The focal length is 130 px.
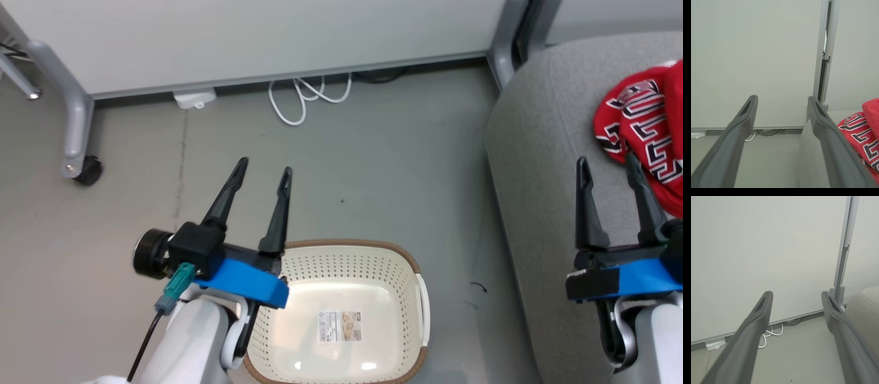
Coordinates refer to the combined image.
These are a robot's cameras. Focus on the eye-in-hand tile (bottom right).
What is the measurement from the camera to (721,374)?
0.055 m

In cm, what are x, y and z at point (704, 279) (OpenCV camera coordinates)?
(-33.4, -4.6, 57.0)

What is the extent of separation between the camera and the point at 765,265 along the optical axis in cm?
61.8

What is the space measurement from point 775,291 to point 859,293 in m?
0.414

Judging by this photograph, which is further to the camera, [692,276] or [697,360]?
[697,360]

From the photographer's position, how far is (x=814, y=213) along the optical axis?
573mm

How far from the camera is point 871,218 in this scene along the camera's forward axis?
0.659 metres

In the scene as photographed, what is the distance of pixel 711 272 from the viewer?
0.564 m

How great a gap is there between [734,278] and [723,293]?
89 mm

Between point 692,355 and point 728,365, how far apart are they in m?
0.830

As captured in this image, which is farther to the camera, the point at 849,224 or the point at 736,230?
the point at 849,224

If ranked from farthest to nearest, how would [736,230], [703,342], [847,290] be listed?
[847,290], [703,342], [736,230]

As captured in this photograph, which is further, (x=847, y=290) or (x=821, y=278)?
(x=847, y=290)

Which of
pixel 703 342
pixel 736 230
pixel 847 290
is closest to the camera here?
pixel 736 230

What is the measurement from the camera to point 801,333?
78.9 cm

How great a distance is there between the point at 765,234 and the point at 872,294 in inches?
20.70

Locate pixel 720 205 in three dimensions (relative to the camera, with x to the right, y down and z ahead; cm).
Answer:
(-23.5, -30.8, 47.3)

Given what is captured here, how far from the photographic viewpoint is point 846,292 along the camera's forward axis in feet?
2.842

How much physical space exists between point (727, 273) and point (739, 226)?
0.203 metres

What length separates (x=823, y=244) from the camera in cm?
65.6

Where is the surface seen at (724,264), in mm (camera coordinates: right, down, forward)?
(-254, -109, 566)

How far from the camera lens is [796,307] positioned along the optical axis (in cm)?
78.3

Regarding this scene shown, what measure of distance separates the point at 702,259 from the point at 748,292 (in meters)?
0.231
